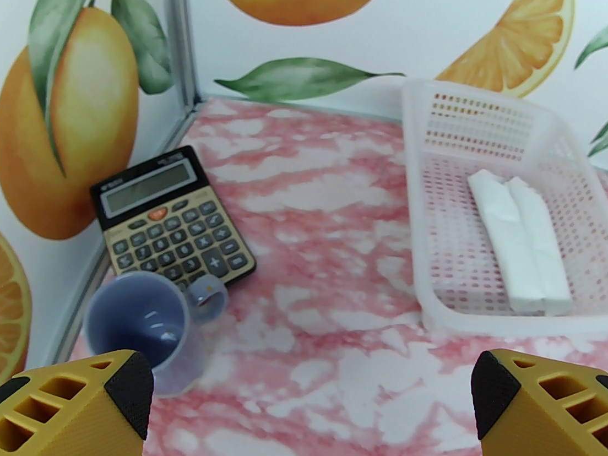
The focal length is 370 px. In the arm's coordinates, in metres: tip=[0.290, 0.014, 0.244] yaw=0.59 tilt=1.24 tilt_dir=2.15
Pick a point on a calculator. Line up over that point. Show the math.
Calculator: at (174, 220)
Going straight down, the gripper lands at: (288, 442)
Error right in the image ≈ -0.125 m
Error up in the image ≈ 0.225 m
Image right, in the arm's axes = (cos(yaw), sin(yaw)) = (cos(0.59), sin(0.59)) = (0.831, 0.556)
Image up, in the arm's axes = (-sin(yaw), cos(yaw)) = (-0.556, 0.831)
Move = error right · image right + error up · image up = -0.125 · (0.831, 0.556) + 0.225 · (-0.556, 0.831) = (-0.229, 0.117) m
New position = tip + move = (0.290, 0.014) + (-0.229, 0.117) = (0.061, 0.131) m
Length of the move = √((-0.229)² + 0.117²) = 0.257 m
Already lined up (within 0.02 m)? 0.257 ≥ 0.02, so no
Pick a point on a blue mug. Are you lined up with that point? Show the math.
Blue mug: at (144, 318)
Going straight down, the gripper lands at: (288, 442)
Error right in the image ≈ -0.129 m
Error up in the image ≈ 0.100 m
Image right, in the arm's axes = (cos(yaw), sin(yaw)) = (cos(0.59), sin(0.59)) = (0.831, 0.556)
Image up, in the arm's axes = (-sin(yaw), cos(yaw)) = (-0.556, 0.831)
Move = error right · image right + error up · image up = -0.129 · (0.831, 0.556) + 0.100 · (-0.556, 0.831) = (-0.163, 0.011) m
New position = tip + move = (0.290, 0.014) + (-0.163, 0.011) = (0.127, 0.025) m
Length of the move = √((-0.163)² + 0.011²) = 0.163 m
Lined up (within 0.02 m)? 0.163 ≥ 0.02, so no
